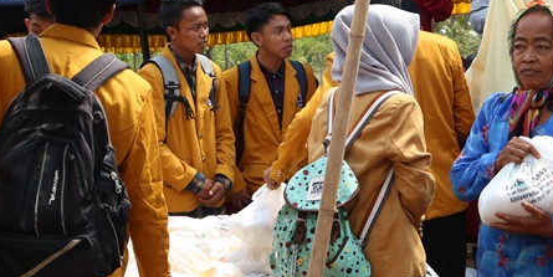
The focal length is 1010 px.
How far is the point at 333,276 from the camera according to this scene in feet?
10.9

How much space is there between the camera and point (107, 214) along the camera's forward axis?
3.13 metres

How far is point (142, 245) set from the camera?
3.39 m

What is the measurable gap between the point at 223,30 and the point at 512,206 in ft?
34.1

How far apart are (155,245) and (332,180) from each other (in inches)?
31.4

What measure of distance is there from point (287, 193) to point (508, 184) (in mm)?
752

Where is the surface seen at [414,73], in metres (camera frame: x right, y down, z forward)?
(0.59, -0.28, 4.32)

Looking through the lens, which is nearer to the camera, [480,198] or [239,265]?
[480,198]

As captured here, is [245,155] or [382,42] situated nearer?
[382,42]

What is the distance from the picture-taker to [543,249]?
3.47 meters

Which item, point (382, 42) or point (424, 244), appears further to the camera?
point (424, 244)

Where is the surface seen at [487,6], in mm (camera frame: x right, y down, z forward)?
(1079, -674, 5089)

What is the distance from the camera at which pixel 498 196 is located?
133 inches

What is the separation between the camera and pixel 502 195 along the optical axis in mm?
3356

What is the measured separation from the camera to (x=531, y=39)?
353 centimetres

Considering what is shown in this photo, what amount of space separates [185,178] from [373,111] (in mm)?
2369

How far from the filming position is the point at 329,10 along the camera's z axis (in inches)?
515

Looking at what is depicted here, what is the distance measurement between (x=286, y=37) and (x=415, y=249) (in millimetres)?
3176

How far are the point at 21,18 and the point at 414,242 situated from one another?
5765 mm

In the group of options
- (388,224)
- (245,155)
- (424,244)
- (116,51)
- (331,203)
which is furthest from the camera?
(116,51)

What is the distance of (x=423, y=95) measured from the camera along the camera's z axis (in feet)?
14.2

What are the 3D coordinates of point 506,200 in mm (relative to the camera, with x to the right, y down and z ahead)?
(771, 210, 3348)

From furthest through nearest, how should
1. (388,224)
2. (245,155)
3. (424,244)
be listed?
1. (245,155)
2. (424,244)
3. (388,224)
